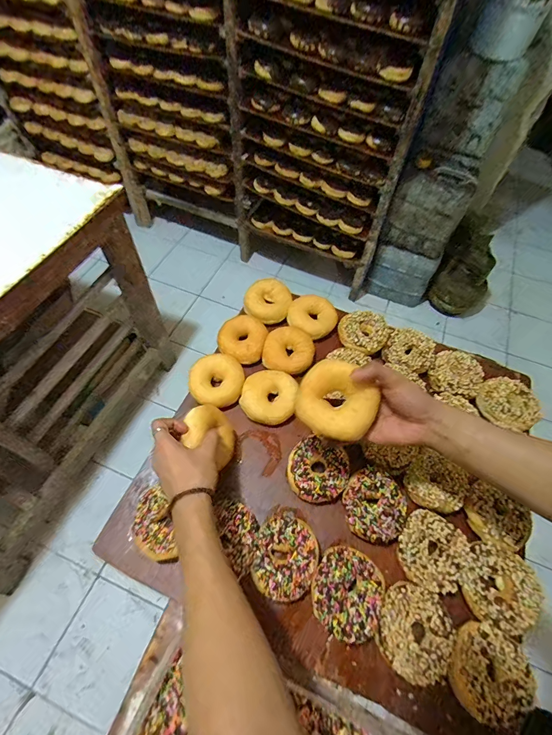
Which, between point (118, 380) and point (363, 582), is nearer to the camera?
point (363, 582)

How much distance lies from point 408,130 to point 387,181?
179 millimetres

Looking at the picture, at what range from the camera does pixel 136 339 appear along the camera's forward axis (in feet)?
4.544

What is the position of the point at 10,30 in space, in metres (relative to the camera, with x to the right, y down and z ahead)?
(-1.230, -1.564, 1.644)

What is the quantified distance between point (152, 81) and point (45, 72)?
0.686 metres

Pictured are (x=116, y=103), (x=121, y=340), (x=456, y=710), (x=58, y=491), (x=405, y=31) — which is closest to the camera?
(x=456, y=710)

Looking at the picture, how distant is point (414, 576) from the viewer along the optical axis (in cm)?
47.1

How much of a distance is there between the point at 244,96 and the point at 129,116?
2.131ft

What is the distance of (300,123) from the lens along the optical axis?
50.95 inches

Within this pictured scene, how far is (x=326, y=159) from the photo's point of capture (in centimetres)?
137.4

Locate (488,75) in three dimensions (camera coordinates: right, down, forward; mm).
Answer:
(784, -1074, 1306)

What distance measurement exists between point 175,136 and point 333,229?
0.842m

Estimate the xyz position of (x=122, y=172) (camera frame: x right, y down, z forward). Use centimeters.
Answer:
(-84.0, -106.8, 194.4)

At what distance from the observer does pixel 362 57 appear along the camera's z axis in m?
1.097

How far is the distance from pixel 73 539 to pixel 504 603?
1.302 metres

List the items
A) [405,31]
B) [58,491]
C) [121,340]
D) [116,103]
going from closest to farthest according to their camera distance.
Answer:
[405,31], [58,491], [121,340], [116,103]

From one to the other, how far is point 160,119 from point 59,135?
782 mm

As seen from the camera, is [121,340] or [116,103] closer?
[121,340]

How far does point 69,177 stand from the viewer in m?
0.968

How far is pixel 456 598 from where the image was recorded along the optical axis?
460 millimetres

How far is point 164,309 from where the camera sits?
1.845 metres

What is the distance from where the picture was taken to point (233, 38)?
3.944 ft

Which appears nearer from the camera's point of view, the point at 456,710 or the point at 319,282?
the point at 456,710
